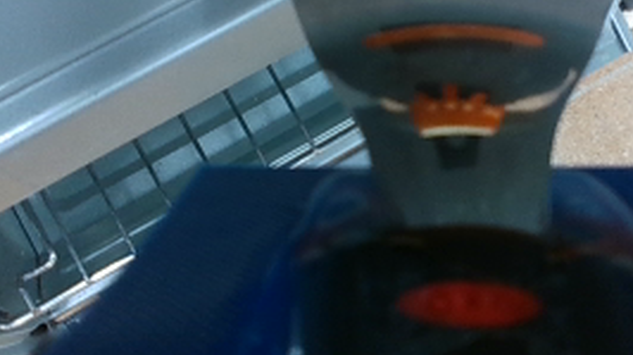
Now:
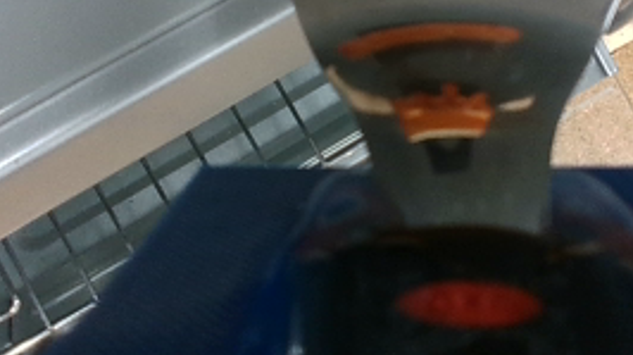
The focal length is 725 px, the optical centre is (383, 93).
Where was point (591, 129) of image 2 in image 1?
[605, 108]
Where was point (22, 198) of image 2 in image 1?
[95, 134]
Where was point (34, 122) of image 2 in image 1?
[113, 58]
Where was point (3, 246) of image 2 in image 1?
[41, 201]
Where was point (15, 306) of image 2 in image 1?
[51, 260]
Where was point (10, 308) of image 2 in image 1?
[47, 262]
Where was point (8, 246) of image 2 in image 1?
[45, 201]
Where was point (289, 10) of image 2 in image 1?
out of view
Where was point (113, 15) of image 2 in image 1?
out of view
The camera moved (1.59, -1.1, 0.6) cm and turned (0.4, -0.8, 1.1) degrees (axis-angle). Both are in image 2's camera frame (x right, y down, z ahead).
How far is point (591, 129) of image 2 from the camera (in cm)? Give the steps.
In image 1: (605, 108)
Lens distortion: small
Corrected for the turn = (605, 108) rotated by (-0.4, 0.8, -1.1) degrees = (616, 109)
Parallax in x = 616 − 591 = 25 px
Pixels from centre = 616 − 383 = 233 px
Depth = (focal length × move right − pixels from centre × move ahead) / parallax = (725 × 1.59 − 233 × 0.6) / 25 = (1152.75 − 139.8) / 25 = 1012.95 / 25 = 40.5 cm
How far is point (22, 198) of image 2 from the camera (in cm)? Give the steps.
In image 1: (95, 134)
Lens distortion: small
Corrected for the turn = (95, 134) rotated by (-0.4, 0.8, -1.1) degrees = (107, 144)
Parallax in x = 107 − 22 = 85 px
Pixels from centre = 107 − 383 = -276 px
Depth = (focal length × move right − pixels from centre × move ahead) / parallax = (725 × 1.59 − (-276) × 0.6) / 85 = (1152.75 − (-165.6)) / 85 = 1318.35 / 85 = 15.5 cm
